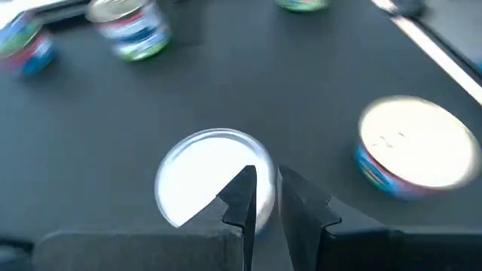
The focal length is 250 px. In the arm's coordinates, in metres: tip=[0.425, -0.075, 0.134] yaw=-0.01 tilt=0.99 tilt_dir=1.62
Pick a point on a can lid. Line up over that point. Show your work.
Can lid: pixel (205, 161)
Going straight down, the gripper lands at: (269, 248)
Error right in the image ≈ -0.044 m
Error up in the image ≈ 0.048 m
Image right, in the arm's axes = (cos(yaw), sin(yaw)) = (cos(-0.01), sin(-0.01)) = (1.000, -0.010)
Image up, in the arm's axes = (-sin(yaw), cos(yaw)) = (0.010, 1.000)
Move = error right * image right + error up * image up = -0.044 * (1.000, -0.010) + 0.048 * (0.010, 1.000) = (-0.044, 0.048) m
Goal = tip + move = (0.425, -0.075) + (-0.044, 0.048) = (0.381, -0.027) m
Distance to move = sqrt((-0.044)^2 + 0.048^2) = 0.065 m
Lined up already (within 0.02 m)? 0.065 >= 0.02, so no
